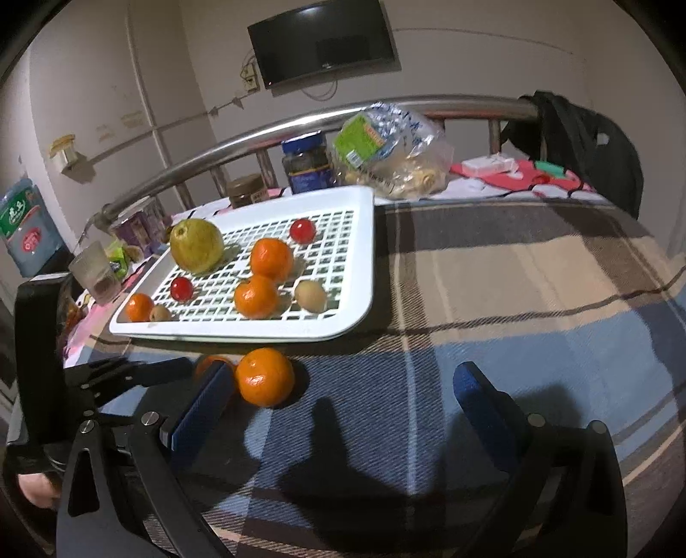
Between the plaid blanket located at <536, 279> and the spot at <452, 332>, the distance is 10.5 cm.
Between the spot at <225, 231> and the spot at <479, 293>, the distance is 37.1 cm.
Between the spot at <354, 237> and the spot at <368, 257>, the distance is 8.2 cm.
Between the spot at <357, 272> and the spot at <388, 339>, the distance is 5.5 cm.
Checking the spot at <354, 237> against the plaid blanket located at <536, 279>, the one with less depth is the plaid blanket located at <536, 279>.
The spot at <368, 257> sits 21.1 cm from the camera.
